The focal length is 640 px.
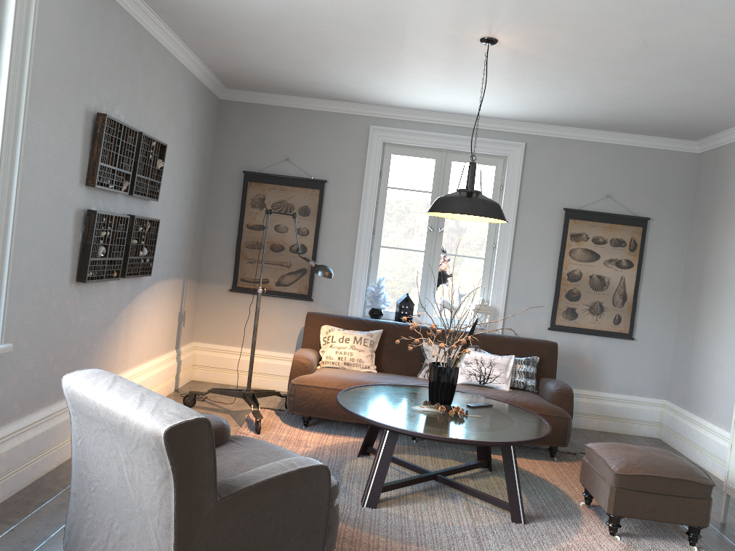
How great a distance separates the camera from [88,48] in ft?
11.3

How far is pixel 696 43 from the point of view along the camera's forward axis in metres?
3.54

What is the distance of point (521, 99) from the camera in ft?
16.8

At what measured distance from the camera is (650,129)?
5611 millimetres

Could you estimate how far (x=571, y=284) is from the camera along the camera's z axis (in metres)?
5.94

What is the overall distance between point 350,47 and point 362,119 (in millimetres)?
1676

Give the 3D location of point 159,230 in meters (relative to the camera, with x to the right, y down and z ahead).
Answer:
(-1.57, -0.34, 4.86)

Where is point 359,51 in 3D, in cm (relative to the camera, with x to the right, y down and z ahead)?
(-5, -152, 437)

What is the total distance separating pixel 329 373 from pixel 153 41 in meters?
2.65

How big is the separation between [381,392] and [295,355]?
0.99m

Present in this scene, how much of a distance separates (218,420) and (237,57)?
3034 mm

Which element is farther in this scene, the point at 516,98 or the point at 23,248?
the point at 516,98

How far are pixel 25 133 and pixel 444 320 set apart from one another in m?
4.04

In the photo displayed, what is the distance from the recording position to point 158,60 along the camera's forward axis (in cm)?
445

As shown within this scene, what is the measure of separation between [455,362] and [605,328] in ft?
8.57

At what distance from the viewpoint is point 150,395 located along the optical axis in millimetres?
2260

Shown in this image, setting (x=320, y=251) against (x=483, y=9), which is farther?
(x=320, y=251)

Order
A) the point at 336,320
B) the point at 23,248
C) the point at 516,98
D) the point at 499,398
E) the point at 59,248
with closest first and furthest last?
the point at 23,248 < the point at 59,248 < the point at 499,398 < the point at 516,98 < the point at 336,320

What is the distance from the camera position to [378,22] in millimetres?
3795

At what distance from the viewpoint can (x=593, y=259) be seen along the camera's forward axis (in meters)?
5.93

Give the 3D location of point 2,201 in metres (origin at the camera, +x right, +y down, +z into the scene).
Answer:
(-1.60, -0.32, 2.83)

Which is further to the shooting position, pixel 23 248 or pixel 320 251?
pixel 320 251

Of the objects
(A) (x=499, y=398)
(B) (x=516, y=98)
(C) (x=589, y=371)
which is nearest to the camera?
(A) (x=499, y=398)
